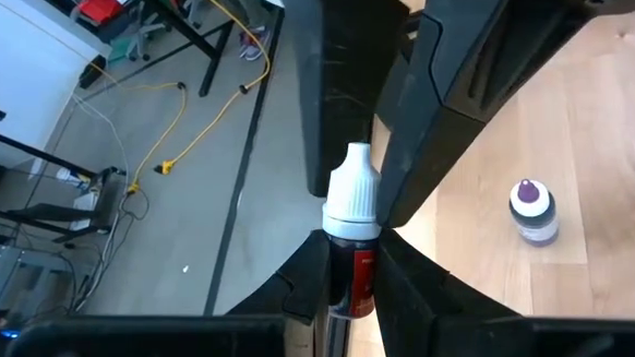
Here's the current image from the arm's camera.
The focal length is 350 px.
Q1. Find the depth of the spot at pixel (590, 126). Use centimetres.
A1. Depth: 36.7 centimetres.

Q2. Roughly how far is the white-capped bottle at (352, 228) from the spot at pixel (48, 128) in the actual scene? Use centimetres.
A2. Estimated: 523.1 centimetres.

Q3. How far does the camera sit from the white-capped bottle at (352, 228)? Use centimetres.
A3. Its depth is about 10.1 centimetres.

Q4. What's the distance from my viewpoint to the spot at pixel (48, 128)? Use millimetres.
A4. The depth is 4191 millimetres.

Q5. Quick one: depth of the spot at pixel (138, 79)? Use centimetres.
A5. Approximately 376.1 centimetres.

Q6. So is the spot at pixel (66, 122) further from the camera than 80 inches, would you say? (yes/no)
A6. Yes

